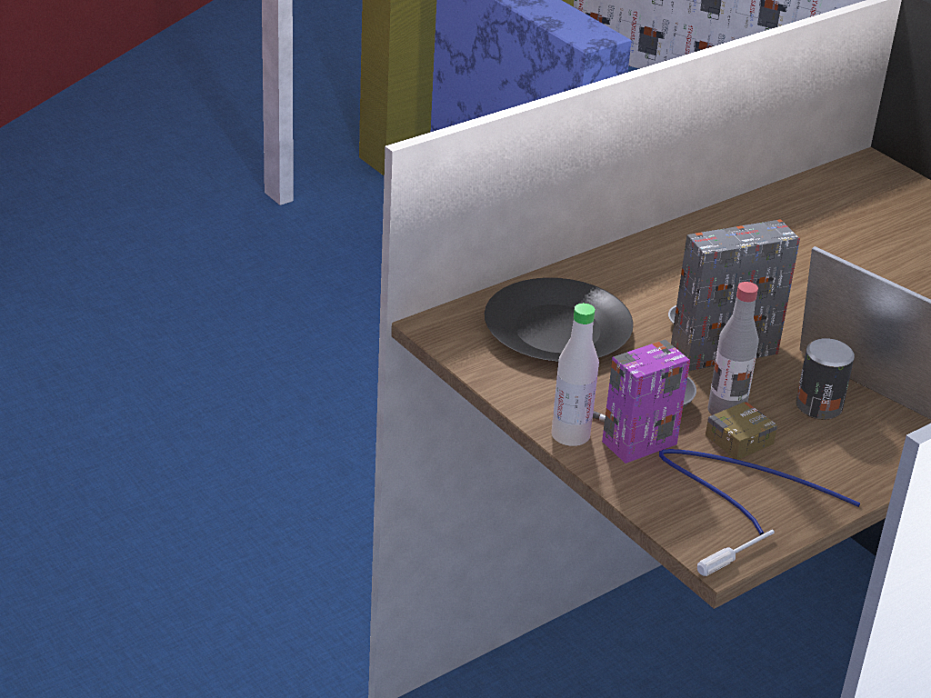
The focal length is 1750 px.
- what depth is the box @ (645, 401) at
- ~2.59 m
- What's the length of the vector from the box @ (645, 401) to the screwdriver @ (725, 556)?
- ~0.27 m
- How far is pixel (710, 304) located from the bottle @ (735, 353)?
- ~0.14 m
